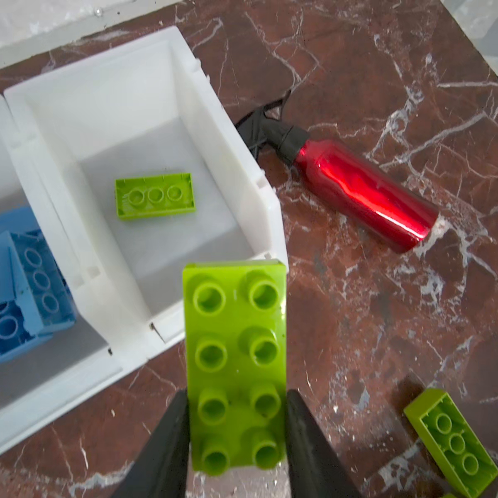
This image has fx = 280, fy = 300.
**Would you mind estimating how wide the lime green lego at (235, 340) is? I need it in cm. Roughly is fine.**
About 3 cm

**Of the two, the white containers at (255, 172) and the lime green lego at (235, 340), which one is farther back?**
The white containers

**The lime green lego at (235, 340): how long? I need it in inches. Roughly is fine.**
About 2 in

